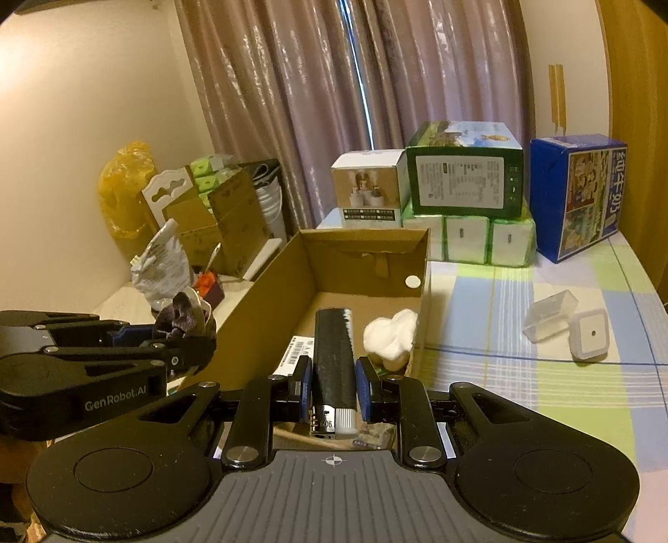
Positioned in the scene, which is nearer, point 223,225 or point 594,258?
point 594,258

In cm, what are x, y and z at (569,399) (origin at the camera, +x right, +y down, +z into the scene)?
(30.2, 14.1, 29.7)

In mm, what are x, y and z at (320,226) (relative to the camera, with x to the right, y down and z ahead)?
(-31, -162, 797)

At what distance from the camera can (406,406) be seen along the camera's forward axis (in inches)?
3.11

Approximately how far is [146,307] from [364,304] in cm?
112.7

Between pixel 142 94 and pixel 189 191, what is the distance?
2.517 ft

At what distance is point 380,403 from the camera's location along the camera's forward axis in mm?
94

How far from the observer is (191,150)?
5.713ft

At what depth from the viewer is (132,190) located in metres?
1.21

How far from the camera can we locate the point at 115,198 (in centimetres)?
119.9

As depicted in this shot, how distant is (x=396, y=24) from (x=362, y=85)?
37.3 centimetres

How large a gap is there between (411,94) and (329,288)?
3.946 ft

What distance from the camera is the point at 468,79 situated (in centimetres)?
109.7

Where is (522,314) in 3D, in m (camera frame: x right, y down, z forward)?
(0.302, 0.040, 0.431)

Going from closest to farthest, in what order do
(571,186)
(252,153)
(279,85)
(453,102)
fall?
(571,186) < (453,102) < (279,85) < (252,153)

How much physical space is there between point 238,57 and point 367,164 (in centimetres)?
147.2

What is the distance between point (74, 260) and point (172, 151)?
2.889 ft

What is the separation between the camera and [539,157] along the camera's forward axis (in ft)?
1.44

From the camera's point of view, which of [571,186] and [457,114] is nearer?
[571,186]

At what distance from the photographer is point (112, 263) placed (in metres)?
1.38

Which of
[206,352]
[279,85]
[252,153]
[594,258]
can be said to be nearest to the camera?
[206,352]

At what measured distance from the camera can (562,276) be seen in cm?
47.1

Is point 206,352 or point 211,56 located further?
point 211,56
